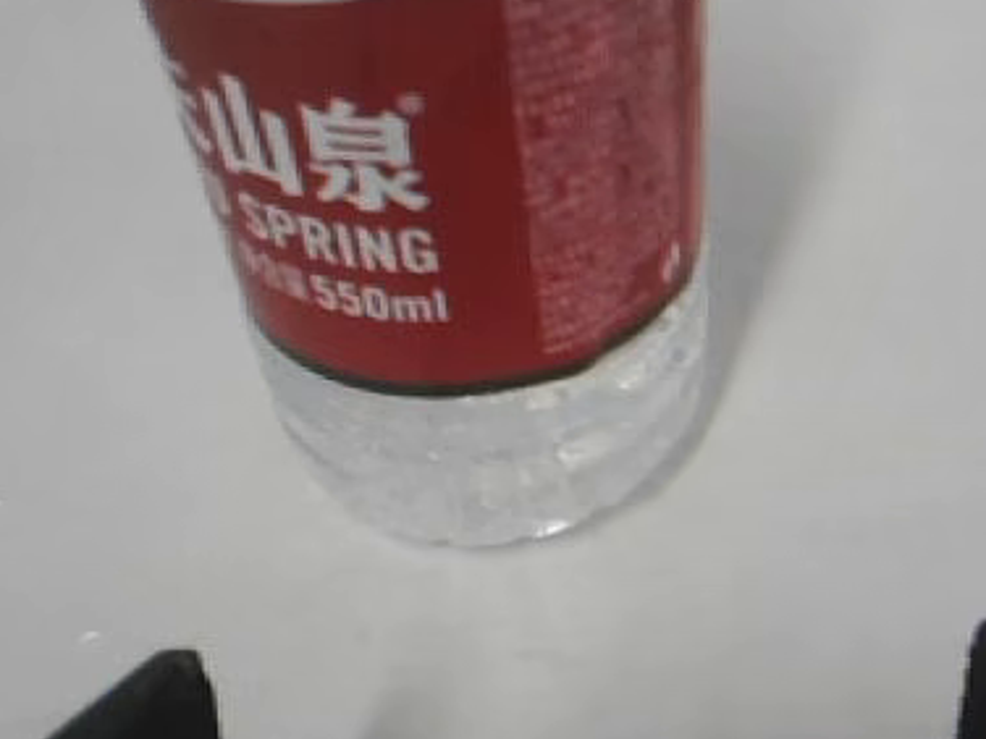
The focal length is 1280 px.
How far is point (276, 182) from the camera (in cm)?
13.6
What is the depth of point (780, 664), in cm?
16.6
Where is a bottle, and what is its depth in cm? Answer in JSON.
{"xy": [433, 79], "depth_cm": 12.3}
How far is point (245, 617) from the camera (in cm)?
17.9
